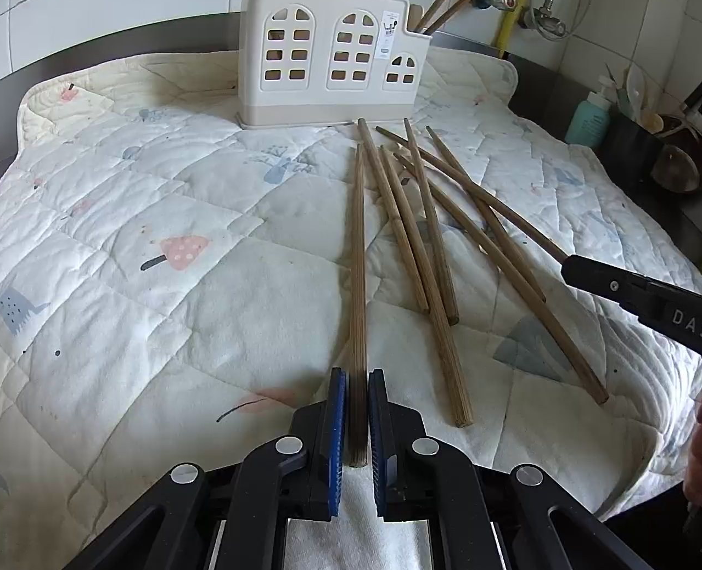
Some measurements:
| pixel (567, 169) observed depth (m) | 0.341 |
| lens-to-pixel (280, 337) distance (m) | 0.136 |
| pixel (528, 316) depth value (m) | 0.162 |
